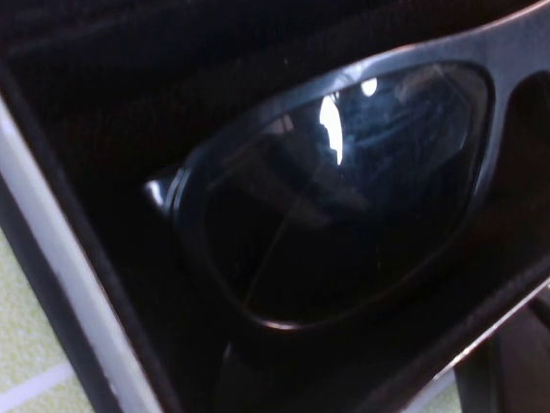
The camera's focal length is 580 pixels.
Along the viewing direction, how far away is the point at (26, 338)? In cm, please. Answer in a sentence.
In camera coordinates, the point at (26, 338) has a depth of 9.6 centimeters.

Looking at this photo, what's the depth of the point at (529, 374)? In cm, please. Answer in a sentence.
The camera sees the point at (529, 374) at a depth of 7.9 centimeters.

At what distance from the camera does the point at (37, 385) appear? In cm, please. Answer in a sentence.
Looking through the camera, the point at (37, 385) is about 9.5 centimeters away.

